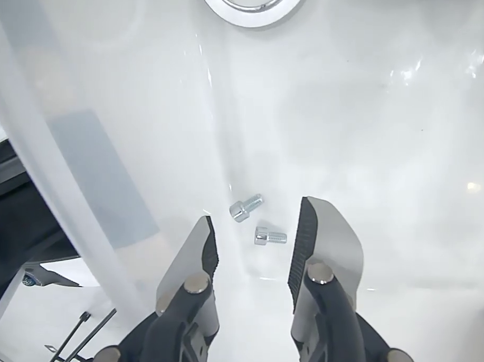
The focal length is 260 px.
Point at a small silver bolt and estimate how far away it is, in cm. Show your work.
Position in the image: (239, 212)
Edges: (231, 216), (262, 196)
Size in pixels = sqrt((262 - 231)**2 + (216 - 196)**2) = 37 px
Real size ~ 2.6 cm
Depth = focal length * real size / size in pixels = 260 * 2.6 / 37 = 18.3 cm
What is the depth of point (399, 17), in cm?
10.6
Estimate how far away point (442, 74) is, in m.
0.114
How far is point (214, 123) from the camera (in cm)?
14.8
